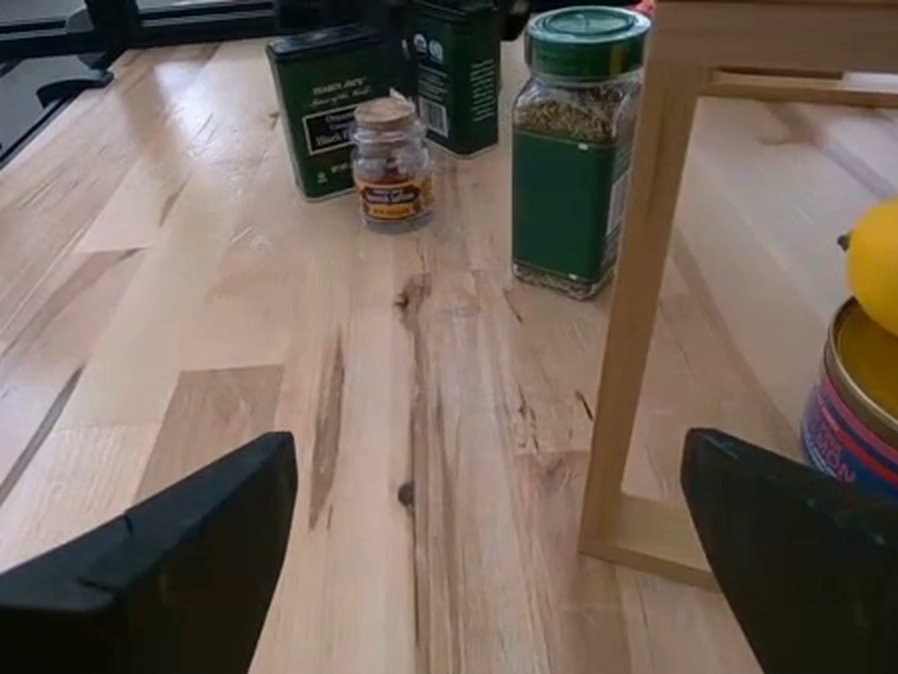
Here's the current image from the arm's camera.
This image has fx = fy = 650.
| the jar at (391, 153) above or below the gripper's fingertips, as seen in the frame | above |
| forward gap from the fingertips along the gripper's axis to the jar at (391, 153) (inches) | 9 |
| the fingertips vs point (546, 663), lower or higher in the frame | higher |
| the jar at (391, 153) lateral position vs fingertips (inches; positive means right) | -1 |
